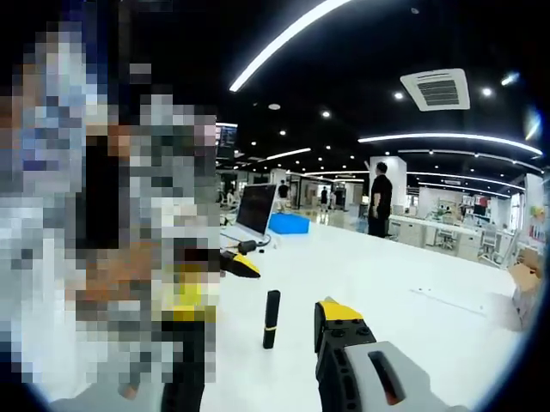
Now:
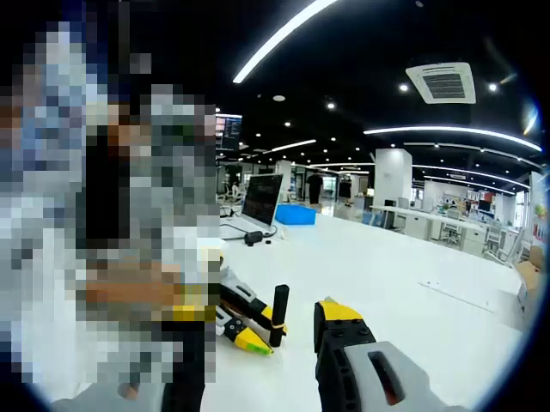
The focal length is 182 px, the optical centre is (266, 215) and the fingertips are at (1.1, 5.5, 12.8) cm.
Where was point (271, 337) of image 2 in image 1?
[265, 339]
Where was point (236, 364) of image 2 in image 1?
[231, 365]
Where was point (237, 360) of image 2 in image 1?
[232, 361]
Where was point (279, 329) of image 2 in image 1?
[272, 331]
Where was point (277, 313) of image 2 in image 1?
[269, 316]
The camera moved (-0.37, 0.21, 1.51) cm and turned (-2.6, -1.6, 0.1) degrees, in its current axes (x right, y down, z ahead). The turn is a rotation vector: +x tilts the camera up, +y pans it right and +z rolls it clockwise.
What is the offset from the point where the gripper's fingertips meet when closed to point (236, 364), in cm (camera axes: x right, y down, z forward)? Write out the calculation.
In image 1: (231, 365)
Lens distortion: too large to triangulate
Depth ≈ 17.0 cm
Right of the camera ≈ -3.8 cm
Down from the camera ≈ 18.9 cm
From the fingertips = (right, down, depth) − fingertips = (-3.8, 18.9, 17.0) − (1.1, 5.5, 12.8) = (-4.9, 13.4, 4.2) cm
Between the fingers? no
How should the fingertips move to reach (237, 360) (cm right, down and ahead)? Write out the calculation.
In image 1: (232, 361)
Lens distortion: too large to triangulate
Depth ≈ 17.7 cm
Right of the camera ≈ -3.8 cm
Down from the camera ≈ 18.7 cm
From the fingertips = (right, down, depth) − fingertips = (-3.8, 18.7, 17.7) − (1.1, 5.5, 12.8) = (-4.9, 13.2, 4.9) cm
Between the fingers? no
